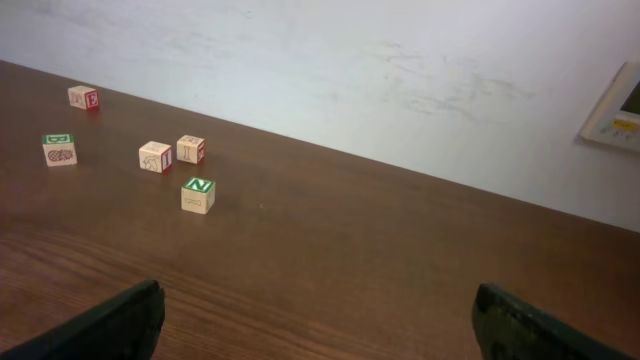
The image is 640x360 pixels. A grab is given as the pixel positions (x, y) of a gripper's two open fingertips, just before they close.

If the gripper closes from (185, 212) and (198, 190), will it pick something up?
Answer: Yes

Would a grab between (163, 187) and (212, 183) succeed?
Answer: No

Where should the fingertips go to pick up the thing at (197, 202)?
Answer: [[172, 206], [222, 197]]

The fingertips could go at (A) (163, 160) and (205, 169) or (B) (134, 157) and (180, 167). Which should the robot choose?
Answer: B

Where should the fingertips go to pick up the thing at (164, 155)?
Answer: [[137, 159], [174, 167]]

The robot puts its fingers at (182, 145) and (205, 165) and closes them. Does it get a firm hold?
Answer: Yes

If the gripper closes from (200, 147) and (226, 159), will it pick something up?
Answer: No

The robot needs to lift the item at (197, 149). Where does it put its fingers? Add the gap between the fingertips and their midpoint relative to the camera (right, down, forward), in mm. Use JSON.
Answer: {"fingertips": [[175, 151], [207, 159]], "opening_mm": 52, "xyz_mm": [-188, -35, 485]}

